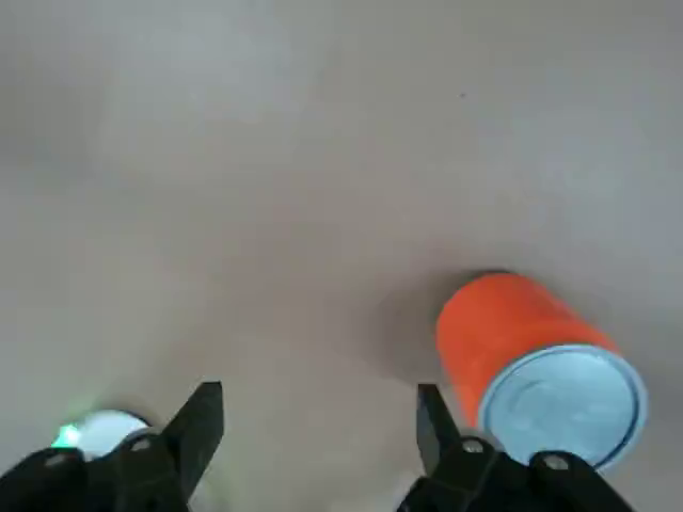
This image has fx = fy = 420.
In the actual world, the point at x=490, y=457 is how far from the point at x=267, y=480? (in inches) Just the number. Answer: 27.1
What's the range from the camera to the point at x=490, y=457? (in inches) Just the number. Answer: 4.0
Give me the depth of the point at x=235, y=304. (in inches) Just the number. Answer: 23.8
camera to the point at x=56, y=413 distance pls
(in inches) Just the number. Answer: 26.4
